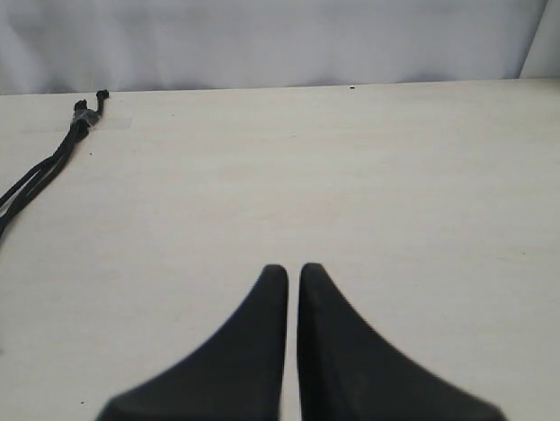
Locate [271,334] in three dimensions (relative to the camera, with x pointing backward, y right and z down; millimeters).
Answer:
(-81, -2, 22)

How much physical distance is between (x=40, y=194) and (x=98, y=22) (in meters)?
0.303

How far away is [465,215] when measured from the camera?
0.431 m

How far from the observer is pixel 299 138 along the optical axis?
55.7 cm

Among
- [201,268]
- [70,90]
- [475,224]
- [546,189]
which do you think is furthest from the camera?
[70,90]

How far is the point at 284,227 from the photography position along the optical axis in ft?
1.371

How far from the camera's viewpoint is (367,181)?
48.0cm

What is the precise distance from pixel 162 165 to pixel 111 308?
0.207 m

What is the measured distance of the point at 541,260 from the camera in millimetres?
383

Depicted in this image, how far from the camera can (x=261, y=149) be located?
53.5 cm

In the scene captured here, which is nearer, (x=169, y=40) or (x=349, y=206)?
(x=349, y=206)

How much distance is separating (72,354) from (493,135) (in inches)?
20.44

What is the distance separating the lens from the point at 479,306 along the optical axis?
1.126 feet

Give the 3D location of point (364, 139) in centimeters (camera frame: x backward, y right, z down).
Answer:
(-55.3, 10.6, -8.9)

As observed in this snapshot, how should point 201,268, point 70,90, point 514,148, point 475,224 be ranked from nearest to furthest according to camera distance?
point 201,268 < point 475,224 < point 514,148 < point 70,90

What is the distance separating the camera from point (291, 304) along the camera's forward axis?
34.4cm

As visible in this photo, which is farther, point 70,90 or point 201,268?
point 70,90

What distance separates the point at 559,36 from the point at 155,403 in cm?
81.1

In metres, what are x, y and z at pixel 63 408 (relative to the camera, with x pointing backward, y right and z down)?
(-0.284, -0.135, 0.123)

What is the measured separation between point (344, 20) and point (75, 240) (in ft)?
1.578

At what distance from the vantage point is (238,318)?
3.41 inches

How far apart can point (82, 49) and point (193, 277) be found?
0.466 m

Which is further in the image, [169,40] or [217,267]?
[169,40]
